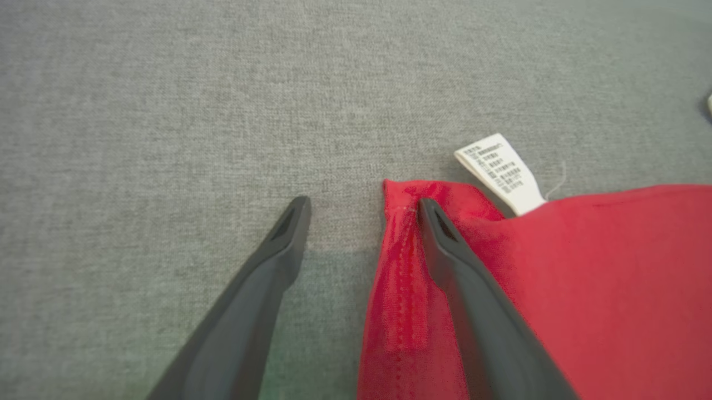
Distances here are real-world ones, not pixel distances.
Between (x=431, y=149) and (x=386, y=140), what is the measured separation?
19mm

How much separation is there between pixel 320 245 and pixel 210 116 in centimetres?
6.3

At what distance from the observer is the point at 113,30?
108mm

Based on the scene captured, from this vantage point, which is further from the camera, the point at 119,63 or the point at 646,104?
the point at 646,104

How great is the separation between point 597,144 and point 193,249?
0.180 metres

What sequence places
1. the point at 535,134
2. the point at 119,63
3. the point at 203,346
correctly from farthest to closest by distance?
1. the point at 535,134
2. the point at 119,63
3. the point at 203,346

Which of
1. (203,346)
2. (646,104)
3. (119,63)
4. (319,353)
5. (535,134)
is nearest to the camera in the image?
(203,346)

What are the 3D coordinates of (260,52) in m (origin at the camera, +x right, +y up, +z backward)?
(-0.040, 0.059, -0.114)

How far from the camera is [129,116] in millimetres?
96

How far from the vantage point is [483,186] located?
110 millimetres

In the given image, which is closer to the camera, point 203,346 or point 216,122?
point 203,346

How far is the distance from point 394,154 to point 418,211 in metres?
0.025

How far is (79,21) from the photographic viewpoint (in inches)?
4.22

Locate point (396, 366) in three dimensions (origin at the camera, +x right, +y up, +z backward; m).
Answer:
(0.013, -0.054, -0.082)

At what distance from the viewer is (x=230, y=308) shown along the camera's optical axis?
63mm

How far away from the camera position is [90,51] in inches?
4.05

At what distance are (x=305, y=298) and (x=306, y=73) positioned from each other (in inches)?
3.49

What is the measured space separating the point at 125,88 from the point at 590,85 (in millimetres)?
221

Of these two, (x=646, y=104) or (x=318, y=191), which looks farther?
(x=646, y=104)

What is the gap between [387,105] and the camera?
4.52 inches

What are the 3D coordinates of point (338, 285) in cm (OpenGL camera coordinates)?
(-0.5, -3.1, -8.9)

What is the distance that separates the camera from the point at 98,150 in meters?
0.090

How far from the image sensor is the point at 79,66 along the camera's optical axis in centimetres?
10.0
